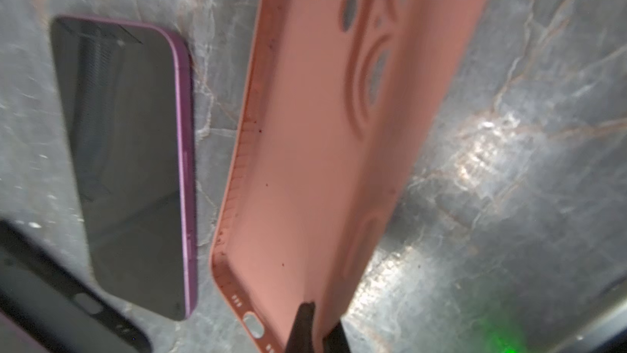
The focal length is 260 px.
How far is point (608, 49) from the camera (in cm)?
8.0
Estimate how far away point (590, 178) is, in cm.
9.0
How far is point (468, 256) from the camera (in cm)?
10.7
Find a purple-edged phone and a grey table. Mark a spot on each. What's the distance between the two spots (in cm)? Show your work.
Purple-edged phone: at (126, 161), depth: about 13.9 cm
Grey table: at (522, 139), depth: about 9.1 cm
Offset in the image plane: about 17.7 cm
Depth offset = 13.9 - 9.1 = 4.8 cm
Distance = sqrt(offset in the image plane^2 + depth offset^2) = sqrt(17.7^2 + 4.8^2) = 18.3 cm
